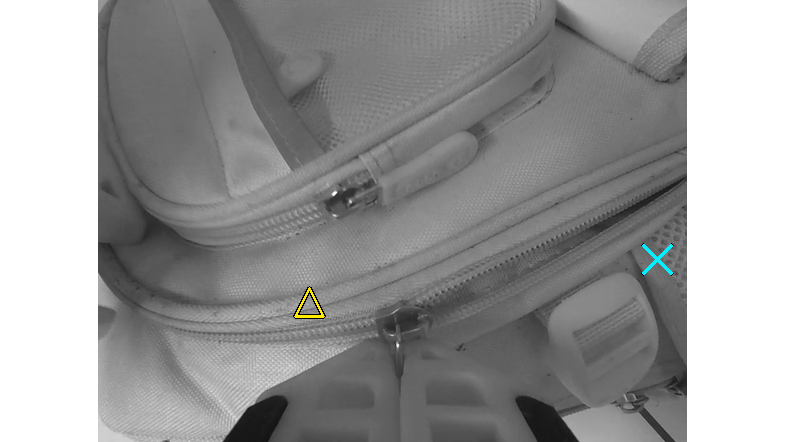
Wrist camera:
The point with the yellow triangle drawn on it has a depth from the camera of 85 mm.
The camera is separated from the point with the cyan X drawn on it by 98 mm.
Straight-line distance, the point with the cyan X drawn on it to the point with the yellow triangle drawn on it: 93 mm.
